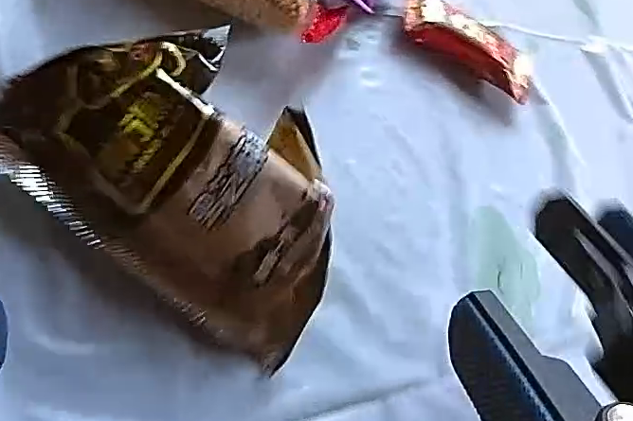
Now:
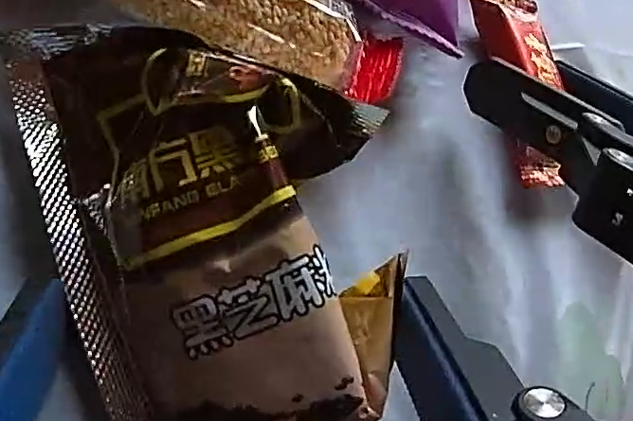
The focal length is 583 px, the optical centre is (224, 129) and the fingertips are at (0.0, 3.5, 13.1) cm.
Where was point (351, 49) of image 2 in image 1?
[309, 7]
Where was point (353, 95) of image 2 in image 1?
[310, 36]
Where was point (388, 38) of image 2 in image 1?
[336, 7]
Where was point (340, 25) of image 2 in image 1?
out of view
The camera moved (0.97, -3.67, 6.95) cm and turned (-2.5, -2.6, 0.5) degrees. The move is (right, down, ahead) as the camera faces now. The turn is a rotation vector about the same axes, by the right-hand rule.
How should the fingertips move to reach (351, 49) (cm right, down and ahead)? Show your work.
Same point in image 1: (309, 7)
Lens distortion: small
Corrected for the turn = (309, 7) rotated by (2.5, 2.6, -0.5) degrees = (336, -22)
Shift in y = -22 − 49 = -71 px
Pixels from centre = -22 − 129 = -151 px
Depth = (focal length × move down − pixels from centre × move ahead) ÷ shift = (583 × (-3.67) − (-151) × 6.95) ÷ (-71) = (-2139.61 − (-1049.45)) ÷ (-71) = -1090.16 ÷ (-71) = 15.4 cm
Right of the camera = (x − centre x) × depth ÷ focal length = (351 − 224) × 15.4 ÷ 583 = 3.4 cm
Down from the camera = (y − centre y) × depth ÷ focal length = (49 − 129) × 15.4 ÷ 583 = -2.1 cm
From the fingertips = (right, down, depth) − fingertips = (3.4, -2.1, 15.4) − (0.0, 3.5, 13.1) = (3.4, -5.6, 2.3) cm
Would closing now pinch that exact spot? no
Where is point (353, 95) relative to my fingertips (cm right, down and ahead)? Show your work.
Same point in image 1: (310, 36)
Lens distortion: small
Corrected for the turn = (310, 36) rotated by (2.5, 2.6, -0.5) degrees = (337, 8)
Shift in y = 8 − 95 = -87 px
Pixels from centre = 8 − 129 = -121 px
Depth = (focal length × move down − pixels from centre × move ahead) ÷ shift = (583 × (-3.67) − (-121) × 6.95) ÷ (-87) = (-2139.61 − (-840.95)) ÷ (-87) = -1298.66 ÷ (-87) = 14.9 cm
Right of the camera = (x − centre x) × depth ÷ focal length = (353 − 224) × 14.9 ÷ 583 = 3.3 cm
Down from the camera = (y − centre y) × depth ÷ focal length = (95 − 129) × 14.9 ÷ 583 = -0.9 cm
From the fingertips = (right, down, depth) − fingertips = (3.3, -0.9, 14.9) − (0.0, 3.5, 13.1) = (3.3, -4.4, 1.8) cm
Would closing now pinch that exact spot? no
